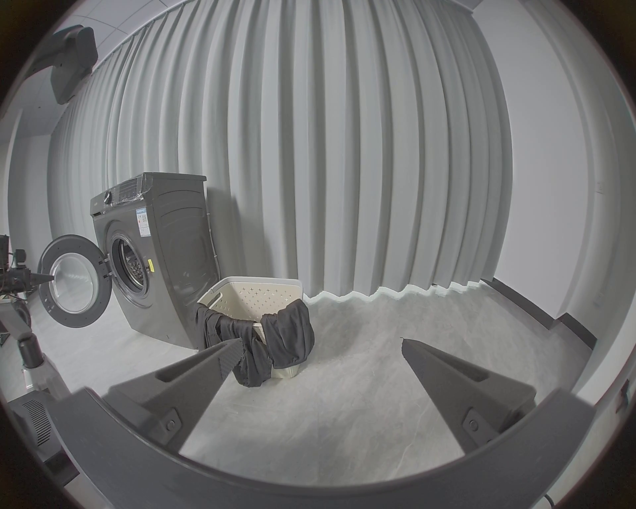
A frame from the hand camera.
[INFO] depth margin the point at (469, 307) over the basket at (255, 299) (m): 0.198
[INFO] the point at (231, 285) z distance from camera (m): 0.739
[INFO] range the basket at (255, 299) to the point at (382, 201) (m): 0.872
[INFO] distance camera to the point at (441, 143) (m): 0.828
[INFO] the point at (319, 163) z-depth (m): 0.917
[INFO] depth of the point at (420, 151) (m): 0.848
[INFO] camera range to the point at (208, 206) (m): 0.935
